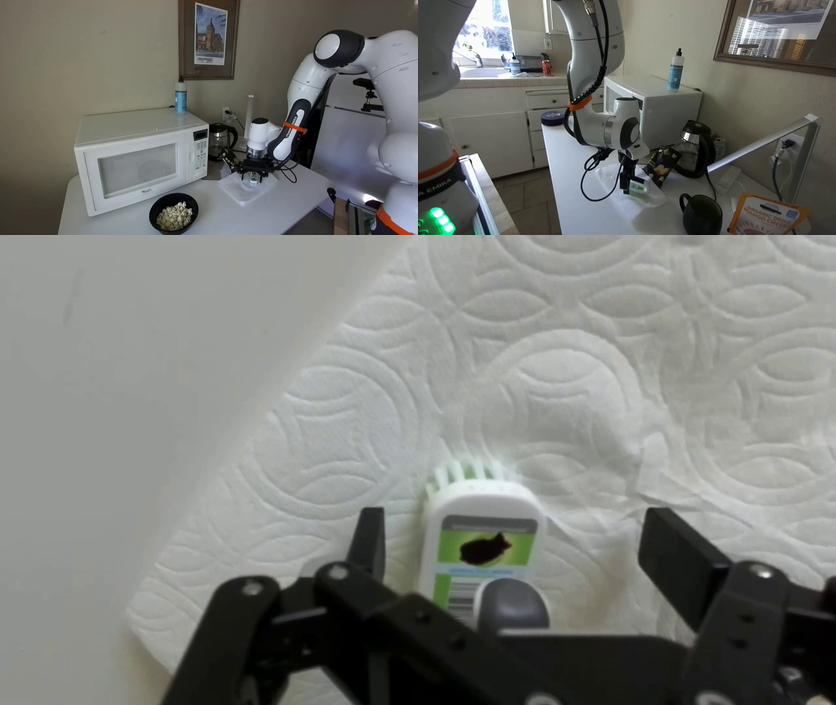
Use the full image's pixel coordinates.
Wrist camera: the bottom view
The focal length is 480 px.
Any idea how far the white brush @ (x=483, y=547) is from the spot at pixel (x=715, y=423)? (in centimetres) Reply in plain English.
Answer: The spot at pixel (x=715, y=423) lies at a distance from the white brush @ (x=483, y=547) of about 8.5cm.
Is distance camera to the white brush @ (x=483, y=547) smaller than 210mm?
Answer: yes
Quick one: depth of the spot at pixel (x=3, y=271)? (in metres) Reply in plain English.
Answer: The spot at pixel (x=3, y=271) sits 0.137m from the camera.
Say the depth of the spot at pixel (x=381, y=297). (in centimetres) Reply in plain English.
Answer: The camera is separated from the spot at pixel (x=381, y=297) by 14.1cm.
